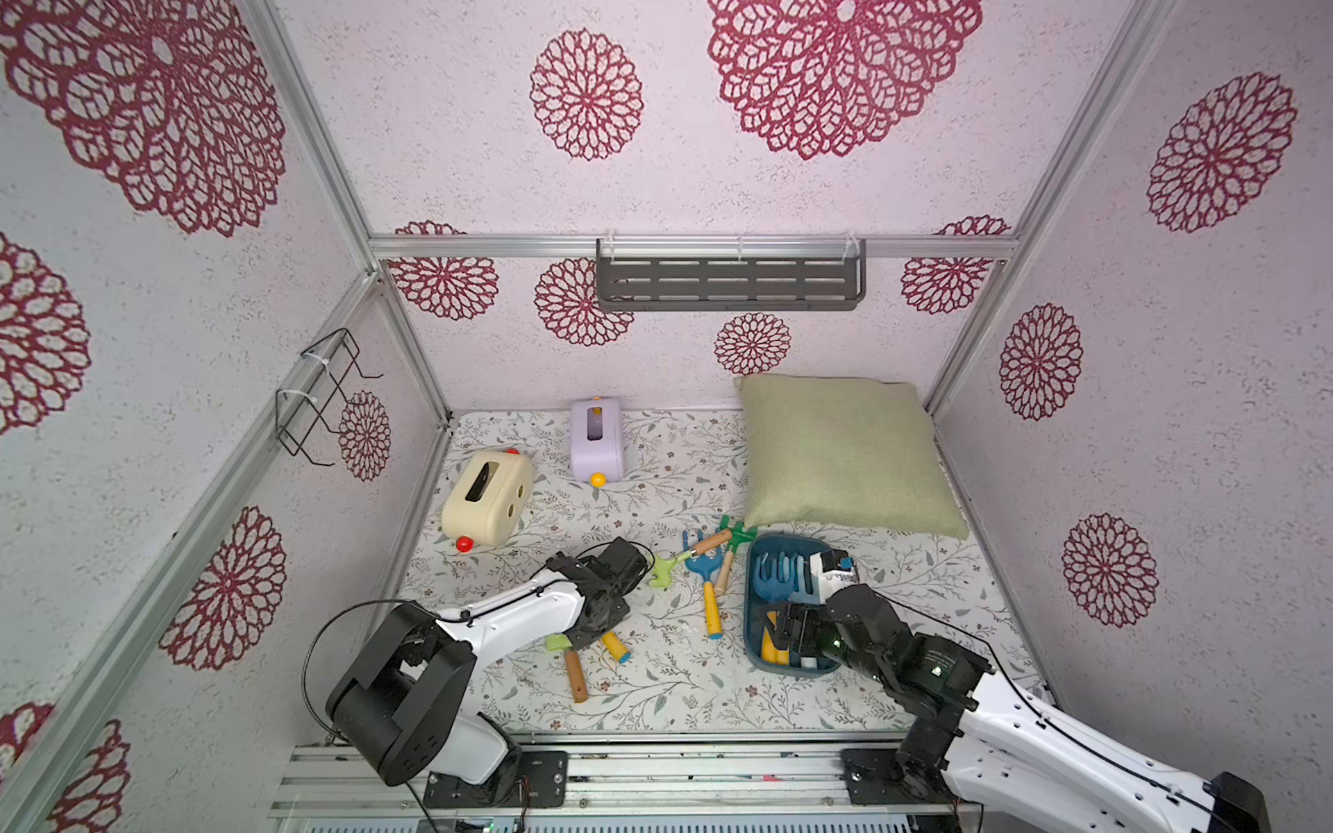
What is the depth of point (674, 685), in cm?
84.7
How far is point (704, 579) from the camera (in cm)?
95.7
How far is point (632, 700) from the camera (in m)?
0.831
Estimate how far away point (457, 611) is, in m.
0.500
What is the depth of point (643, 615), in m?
0.921
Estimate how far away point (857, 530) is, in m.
1.031
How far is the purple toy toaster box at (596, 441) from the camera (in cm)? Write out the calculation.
Real size ≈ 11.0 cm
Endpoints: (569, 441), (622, 441)
Apparent size = 622 − 569 = 53 px
Focal length ≈ 520 px
Distance = focal length × real size ÷ apparent size = 520 × 11.0 ÷ 53 = 107.9 cm
